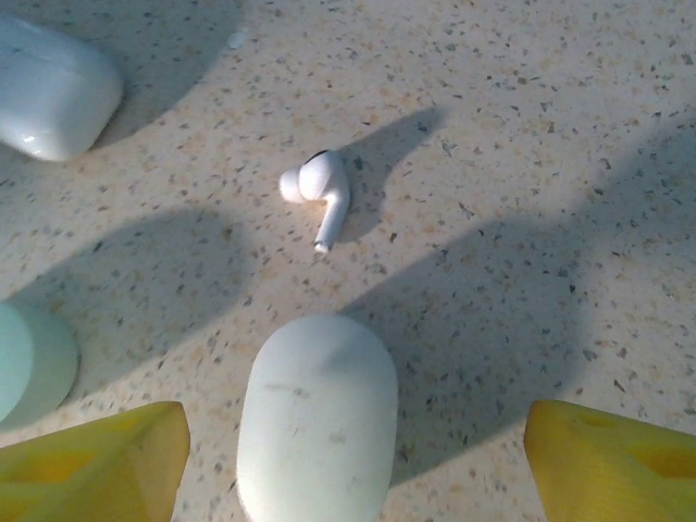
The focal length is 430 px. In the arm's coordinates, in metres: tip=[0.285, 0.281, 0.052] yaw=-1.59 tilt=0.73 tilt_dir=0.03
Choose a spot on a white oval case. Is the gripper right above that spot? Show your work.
White oval case: pixel (315, 430)
Spot straight below the gripper: (358, 418)
Error right in the picture ≈ -0.010 m
Error up in the picture ≈ -0.002 m
Picture right, in the arm's axes = (cos(yaw), sin(yaw)) = (cos(-1.59), sin(-1.59)) = (-0.019, -1.000)
Picture up, in the arm's axes = (-sin(yaw), cos(yaw)) = (1.000, -0.019)
Move = error right · picture right + error up · picture up = -0.010 · (-0.019, -1.000) + (-0.002) · (1.000, -0.019) = (-0.002, 0.010) m
Target = tip + move = (0.285, 0.281) + (-0.002, 0.010) = (0.283, 0.291) m
Length of the move = √((-0.002)² + 0.010²) = 0.010 m
Lined up (within 0.02 m)? 0.010 < 0.02, so yes
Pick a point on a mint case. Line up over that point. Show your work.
Mint case: pixel (27, 359)
Spot straight below the gripper: (358, 418)
Error right in the picture ≈ -0.092 m
Error up in the picture ≈ 0.016 m
Picture right, in the arm's axes = (cos(yaw), sin(yaw)) = (cos(-1.59), sin(-1.59)) = (-0.019, -1.000)
Picture up, in the arm's axes = (-sin(yaw), cos(yaw)) = (1.000, -0.019)
Move = error right · picture right + error up · picture up = -0.092 · (-0.019, -1.000) + 0.016 · (1.000, -0.019) = (0.018, 0.092) m
Target = tip + move = (0.285, 0.281) + (0.018, 0.092) = (0.303, 0.373) m
Length of the move = √(0.018² + 0.092²) = 0.094 m
Lined up already (within 0.02 m)? 0.094 ≥ 0.02, so no
